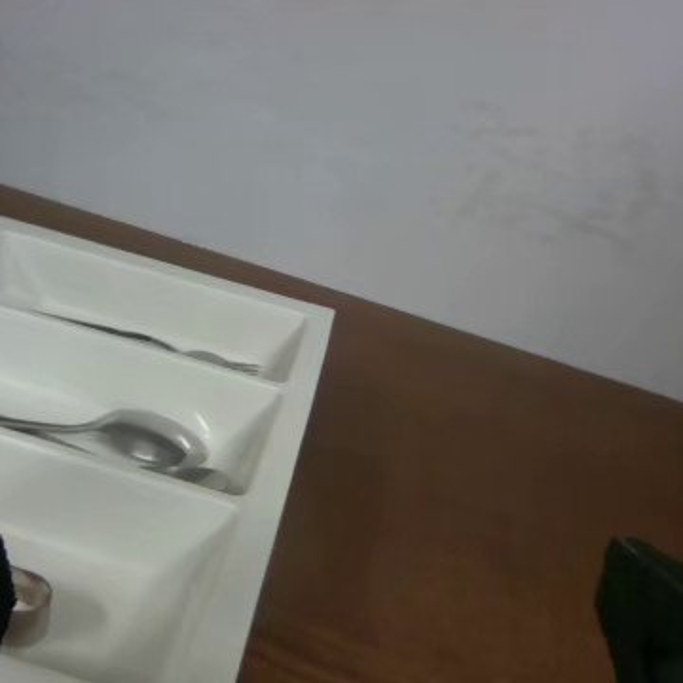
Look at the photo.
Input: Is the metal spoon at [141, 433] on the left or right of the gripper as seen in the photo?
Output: left
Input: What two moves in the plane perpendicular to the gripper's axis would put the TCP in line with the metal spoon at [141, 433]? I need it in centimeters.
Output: 9.4 to the left, then 13.0 down
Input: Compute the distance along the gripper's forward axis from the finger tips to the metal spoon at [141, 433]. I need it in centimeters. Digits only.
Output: 23.4
